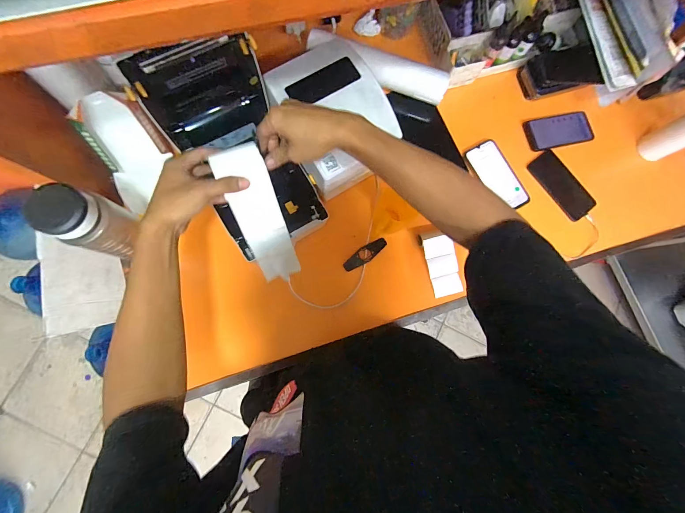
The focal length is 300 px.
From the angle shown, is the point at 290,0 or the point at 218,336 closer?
the point at 290,0

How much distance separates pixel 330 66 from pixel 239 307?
485mm

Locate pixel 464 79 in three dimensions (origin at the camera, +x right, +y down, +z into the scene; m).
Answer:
(0.280, -0.404, 0.679)

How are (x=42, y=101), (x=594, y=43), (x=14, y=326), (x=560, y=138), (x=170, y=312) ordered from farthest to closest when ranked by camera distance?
(x=14, y=326)
(x=560, y=138)
(x=594, y=43)
(x=42, y=101)
(x=170, y=312)

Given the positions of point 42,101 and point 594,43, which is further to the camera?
point 594,43

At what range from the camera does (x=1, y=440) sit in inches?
44.61

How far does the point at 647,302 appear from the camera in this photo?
1.41 m

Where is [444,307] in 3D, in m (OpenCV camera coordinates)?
(0.210, 0.105, 0.610)

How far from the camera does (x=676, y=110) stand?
66.6 centimetres

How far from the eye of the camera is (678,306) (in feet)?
4.30

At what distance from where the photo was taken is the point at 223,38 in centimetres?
40.6

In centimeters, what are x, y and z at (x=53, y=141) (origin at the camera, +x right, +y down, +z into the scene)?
(-44.5, -17.7, 45.7)

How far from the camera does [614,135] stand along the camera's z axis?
79.0 cm

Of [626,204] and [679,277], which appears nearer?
[626,204]

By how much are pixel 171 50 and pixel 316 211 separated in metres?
0.31

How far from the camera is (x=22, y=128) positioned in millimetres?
413

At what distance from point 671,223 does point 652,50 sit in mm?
500

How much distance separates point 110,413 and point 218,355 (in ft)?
0.89

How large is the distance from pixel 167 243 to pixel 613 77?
34.02 inches

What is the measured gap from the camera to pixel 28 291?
91.2cm

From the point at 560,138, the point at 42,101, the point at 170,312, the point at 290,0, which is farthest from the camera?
the point at 560,138

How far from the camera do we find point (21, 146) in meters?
0.41

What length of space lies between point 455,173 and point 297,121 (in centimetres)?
19.7
